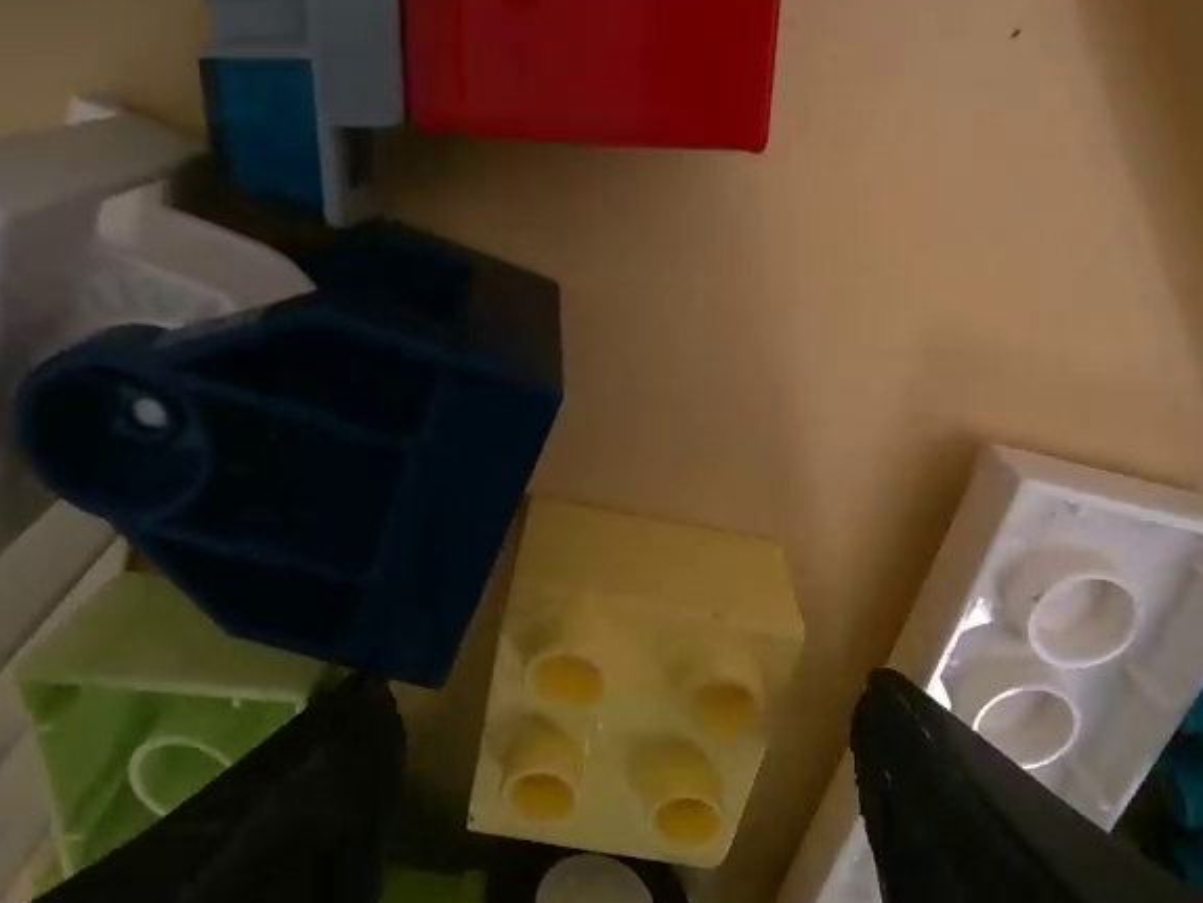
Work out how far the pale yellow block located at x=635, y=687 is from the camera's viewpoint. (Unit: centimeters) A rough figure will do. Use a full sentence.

The distance between the lens and the pale yellow block located at x=635, y=687 is 9 cm.

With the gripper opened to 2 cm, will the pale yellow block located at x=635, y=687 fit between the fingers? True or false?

False.

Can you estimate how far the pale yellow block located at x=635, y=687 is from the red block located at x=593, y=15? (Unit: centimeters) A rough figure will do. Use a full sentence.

Going straight from the red block located at x=593, y=15 to the pale yellow block located at x=635, y=687 covers 7 cm.

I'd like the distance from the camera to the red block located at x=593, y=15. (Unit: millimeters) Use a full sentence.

In camera coordinates, the red block located at x=593, y=15 has a depth of 61 mm.

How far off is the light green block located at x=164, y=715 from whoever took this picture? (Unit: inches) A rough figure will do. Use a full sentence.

From where the picture was taken, the light green block located at x=164, y=715 is about 3 in away.

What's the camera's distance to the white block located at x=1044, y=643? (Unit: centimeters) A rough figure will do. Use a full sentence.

The z-distance from the camera to the white block located at x=1044, y=643 is 10 cm.

